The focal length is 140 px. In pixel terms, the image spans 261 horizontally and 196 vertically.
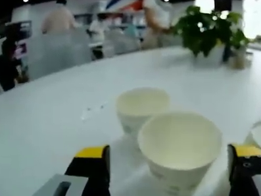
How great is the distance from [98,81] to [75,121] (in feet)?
0.85

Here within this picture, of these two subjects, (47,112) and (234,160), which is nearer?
(234,160)

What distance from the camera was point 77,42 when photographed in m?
0.83

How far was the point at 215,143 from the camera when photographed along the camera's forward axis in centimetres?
9.6

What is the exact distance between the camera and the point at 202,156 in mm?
90

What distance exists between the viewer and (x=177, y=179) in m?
0.09

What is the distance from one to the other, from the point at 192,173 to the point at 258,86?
1.526 ft

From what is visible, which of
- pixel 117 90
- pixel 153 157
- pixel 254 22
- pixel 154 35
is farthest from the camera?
pixel 254 22

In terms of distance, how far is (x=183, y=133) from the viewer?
0.12m

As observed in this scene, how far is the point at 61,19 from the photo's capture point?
1.66m

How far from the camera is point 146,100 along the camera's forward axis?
0.599ft

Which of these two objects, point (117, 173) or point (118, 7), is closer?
point (117, 173)

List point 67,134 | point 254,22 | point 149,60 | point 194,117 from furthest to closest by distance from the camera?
1. point 254,22
2. point 149,60
3. point 67,134
4. point 194,117

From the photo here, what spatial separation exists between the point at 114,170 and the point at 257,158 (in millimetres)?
173

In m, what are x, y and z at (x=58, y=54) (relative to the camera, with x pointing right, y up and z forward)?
(-0.471, 0.249, 0.771)

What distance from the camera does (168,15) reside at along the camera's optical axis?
4.188 ft

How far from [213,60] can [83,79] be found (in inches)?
23.85

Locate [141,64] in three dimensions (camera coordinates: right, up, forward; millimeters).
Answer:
(54, 167, 696)

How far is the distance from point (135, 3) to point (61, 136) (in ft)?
19.83

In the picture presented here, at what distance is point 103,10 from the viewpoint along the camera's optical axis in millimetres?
4380

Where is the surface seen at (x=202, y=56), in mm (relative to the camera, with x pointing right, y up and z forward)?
(343, 202, 590)

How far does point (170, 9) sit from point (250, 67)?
3.705 feet
